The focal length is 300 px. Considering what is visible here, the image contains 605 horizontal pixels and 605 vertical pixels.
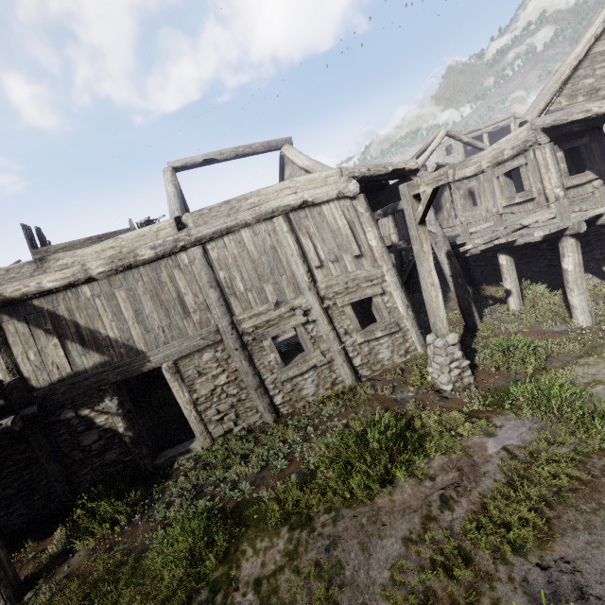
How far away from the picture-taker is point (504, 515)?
391 centimetres

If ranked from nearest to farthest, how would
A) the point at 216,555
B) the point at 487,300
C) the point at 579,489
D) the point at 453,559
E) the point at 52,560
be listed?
the point at 453,559 → the point at 579,489 → the point at 216,555 → the point at 52,560 → the point at 487,300

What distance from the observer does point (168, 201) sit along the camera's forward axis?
9109mm

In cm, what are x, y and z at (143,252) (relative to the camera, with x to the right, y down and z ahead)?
(-389, -121, 739)

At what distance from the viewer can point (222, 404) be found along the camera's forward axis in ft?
25.9

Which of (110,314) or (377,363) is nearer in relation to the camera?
(110,314)

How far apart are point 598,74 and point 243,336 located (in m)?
15.2

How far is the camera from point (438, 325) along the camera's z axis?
7.02m

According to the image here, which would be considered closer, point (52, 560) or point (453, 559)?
point (453, 559)

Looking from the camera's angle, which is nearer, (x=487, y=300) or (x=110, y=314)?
(x=110, y=314)

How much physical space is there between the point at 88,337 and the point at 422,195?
9767 millimetres

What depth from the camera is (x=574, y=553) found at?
3357mm

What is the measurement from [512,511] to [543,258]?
10458 mm

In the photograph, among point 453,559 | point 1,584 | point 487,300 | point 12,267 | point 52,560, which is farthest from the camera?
point 487,300

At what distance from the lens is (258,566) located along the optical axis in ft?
14.0

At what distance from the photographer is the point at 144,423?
10.5 m

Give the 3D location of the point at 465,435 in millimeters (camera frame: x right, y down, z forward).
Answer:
(2925, 2382, 5426)

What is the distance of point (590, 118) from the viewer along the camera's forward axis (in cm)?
865

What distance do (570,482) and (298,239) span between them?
7.02 m

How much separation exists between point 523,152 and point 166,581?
14993mm

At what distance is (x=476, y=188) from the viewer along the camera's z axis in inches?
518

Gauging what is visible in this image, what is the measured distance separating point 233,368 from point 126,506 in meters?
3.62

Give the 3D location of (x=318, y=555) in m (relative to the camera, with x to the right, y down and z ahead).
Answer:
(0.22, 3.49, 4.17)
